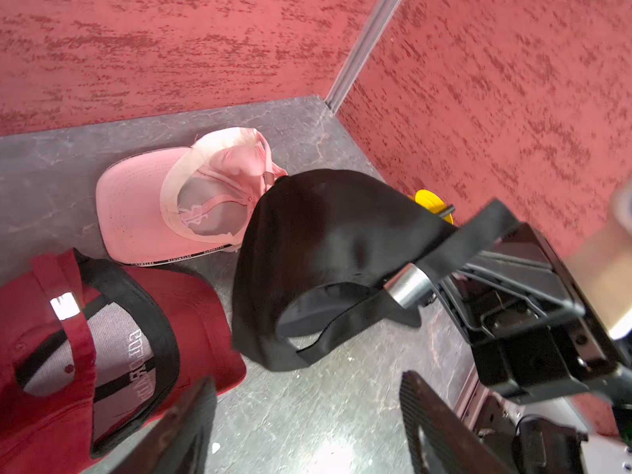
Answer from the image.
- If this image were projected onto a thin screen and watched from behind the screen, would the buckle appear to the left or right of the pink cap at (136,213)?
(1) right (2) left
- 2
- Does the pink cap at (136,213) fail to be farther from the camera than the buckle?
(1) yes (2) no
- 2
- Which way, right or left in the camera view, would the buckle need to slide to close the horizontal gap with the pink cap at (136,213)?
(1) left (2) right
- 1
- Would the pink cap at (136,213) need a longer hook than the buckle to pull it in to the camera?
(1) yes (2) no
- 1
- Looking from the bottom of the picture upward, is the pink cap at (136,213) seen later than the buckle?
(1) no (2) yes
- 2
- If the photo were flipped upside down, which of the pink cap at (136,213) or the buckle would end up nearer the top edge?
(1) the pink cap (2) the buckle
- 2
